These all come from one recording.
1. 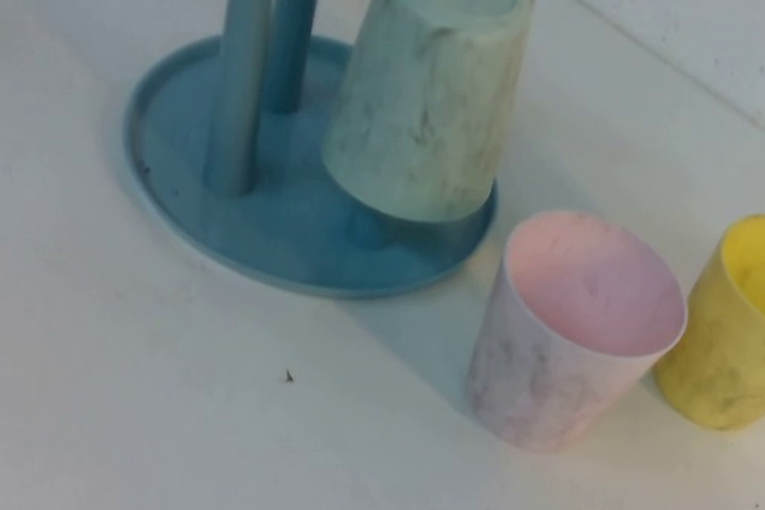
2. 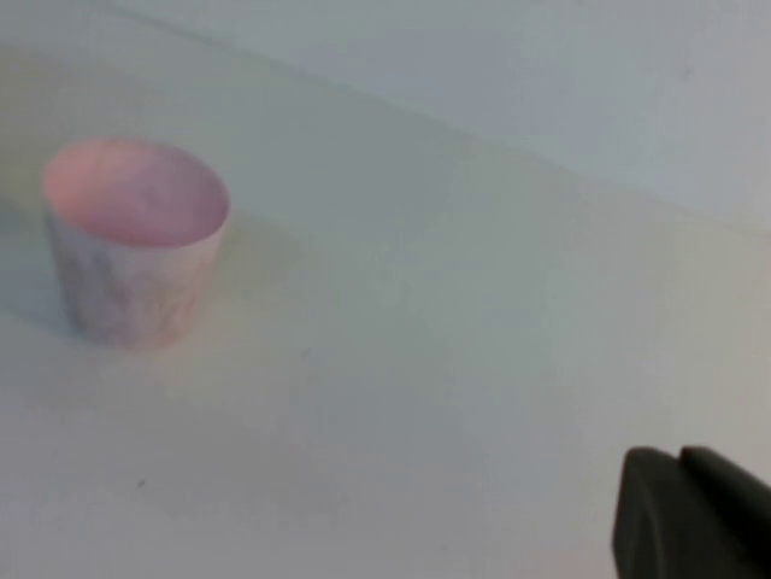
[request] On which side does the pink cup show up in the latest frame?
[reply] Left.
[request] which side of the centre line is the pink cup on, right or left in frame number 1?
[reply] Right.
